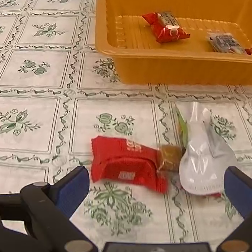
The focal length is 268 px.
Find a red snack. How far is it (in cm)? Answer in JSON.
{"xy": [166, 28], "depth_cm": 34.7}
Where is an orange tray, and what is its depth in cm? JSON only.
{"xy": [211, 74], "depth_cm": 30.0}
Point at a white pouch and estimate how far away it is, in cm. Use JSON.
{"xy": [205, 162], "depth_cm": 20.5}
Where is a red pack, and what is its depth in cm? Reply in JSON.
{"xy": [128, 167], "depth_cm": 20.4}
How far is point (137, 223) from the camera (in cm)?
19.3
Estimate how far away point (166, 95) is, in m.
0.30
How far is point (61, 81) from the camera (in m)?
0.29
